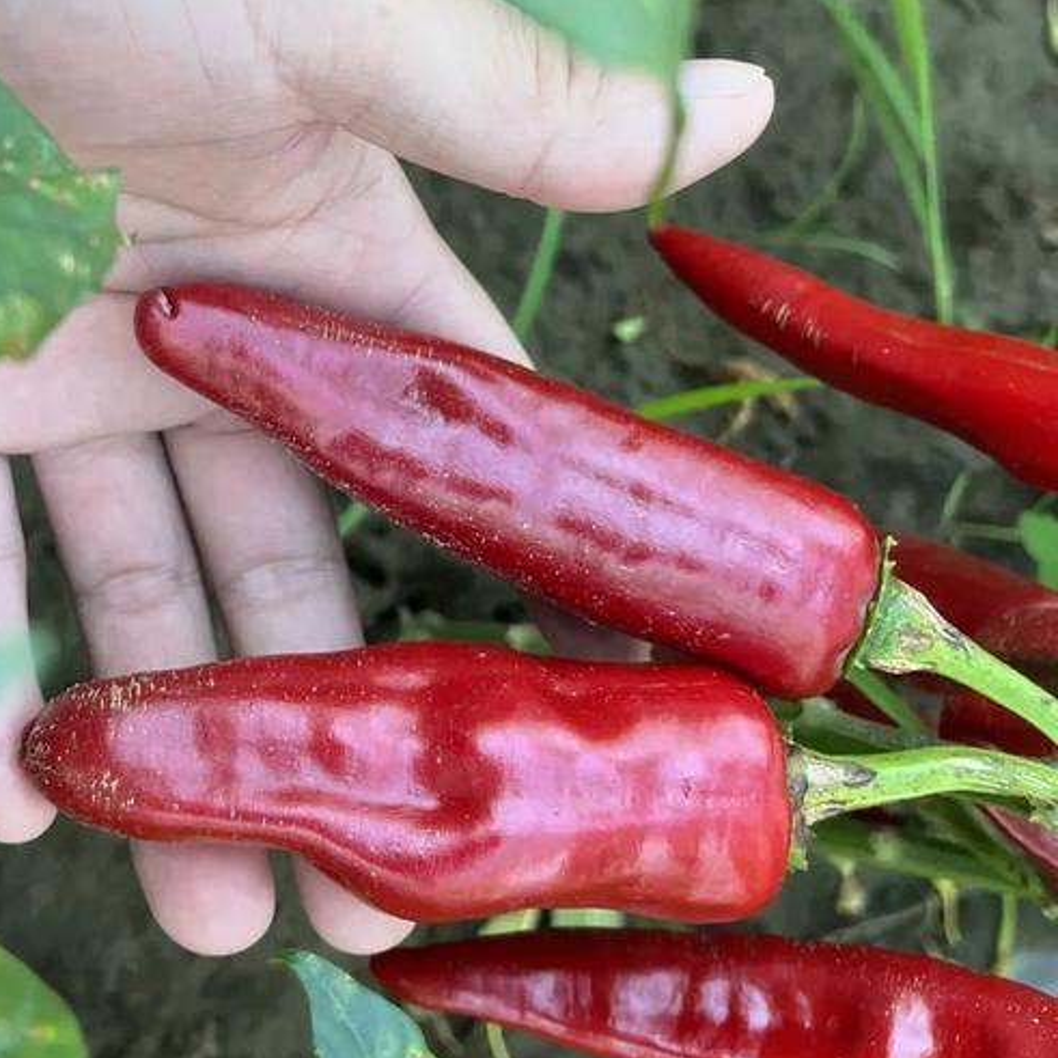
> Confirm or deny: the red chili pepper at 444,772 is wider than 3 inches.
no
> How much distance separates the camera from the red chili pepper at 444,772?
About 0.424 metres from the camera.
